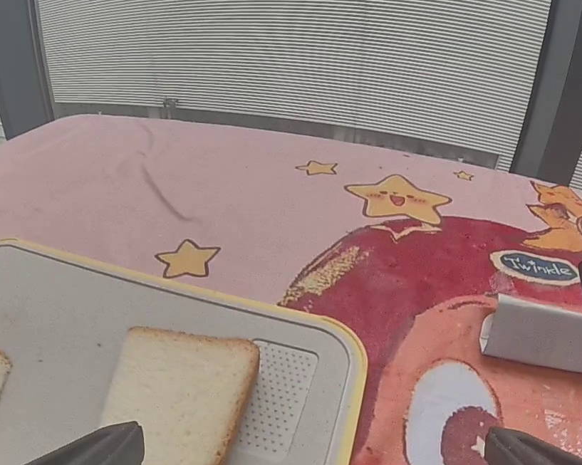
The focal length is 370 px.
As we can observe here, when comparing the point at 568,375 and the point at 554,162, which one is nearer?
the point at 568,375

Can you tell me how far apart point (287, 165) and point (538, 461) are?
0.30 meters

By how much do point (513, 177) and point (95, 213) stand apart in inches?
15.01

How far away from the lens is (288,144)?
15.11 inches

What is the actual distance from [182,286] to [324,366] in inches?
3.43

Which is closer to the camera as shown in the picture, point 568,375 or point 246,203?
point 568,375

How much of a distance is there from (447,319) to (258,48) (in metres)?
0.79

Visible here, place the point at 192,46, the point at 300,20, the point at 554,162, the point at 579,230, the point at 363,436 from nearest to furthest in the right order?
the point at 363,436
the point at 579,230
the point at 554,162
the point at 300,20
the point at 192,46

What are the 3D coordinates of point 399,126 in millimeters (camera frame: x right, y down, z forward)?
(233, -233, 777)

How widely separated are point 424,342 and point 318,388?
58 mm

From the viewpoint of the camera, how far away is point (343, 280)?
0.669ft

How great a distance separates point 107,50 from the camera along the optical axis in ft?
3.10

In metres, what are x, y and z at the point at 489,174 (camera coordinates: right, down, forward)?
(0.197, -0.059, 0.341)

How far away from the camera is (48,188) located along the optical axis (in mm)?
298

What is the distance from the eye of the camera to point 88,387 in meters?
0.14

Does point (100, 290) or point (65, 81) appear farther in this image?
point (65, 81)

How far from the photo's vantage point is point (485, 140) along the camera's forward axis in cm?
71.6

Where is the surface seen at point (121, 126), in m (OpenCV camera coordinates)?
(-0.216, -0.135, 0.447)

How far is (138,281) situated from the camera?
0.639 feet

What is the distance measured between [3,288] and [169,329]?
11.3 centimetres

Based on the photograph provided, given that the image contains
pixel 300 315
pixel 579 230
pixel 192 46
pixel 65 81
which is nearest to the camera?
pixel 300 315

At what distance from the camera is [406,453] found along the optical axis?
0.12 meters

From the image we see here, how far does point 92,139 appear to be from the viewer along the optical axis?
406 mm
